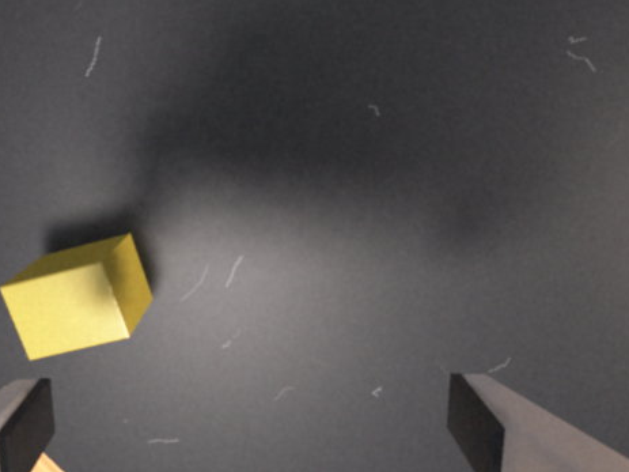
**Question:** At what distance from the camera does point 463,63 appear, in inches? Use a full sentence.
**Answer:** From the lens, point 463,63 is about 6 inches away.

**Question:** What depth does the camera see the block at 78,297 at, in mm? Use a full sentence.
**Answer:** The block at 78,297 appears at a camera distance of 135 millimetres.

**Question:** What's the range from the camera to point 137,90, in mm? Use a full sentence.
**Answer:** Along the camera's viewing axis, point 137,90 is 146 millimetres out.

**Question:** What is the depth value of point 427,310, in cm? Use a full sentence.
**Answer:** From the viewpoint of this photo, point 427,310 is 17 centimetres away.

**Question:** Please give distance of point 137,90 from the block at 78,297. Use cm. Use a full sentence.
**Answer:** Between point 137,90 and the block at 78,297, the distance is 6 centimetres.

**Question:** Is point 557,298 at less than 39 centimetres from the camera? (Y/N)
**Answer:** Y

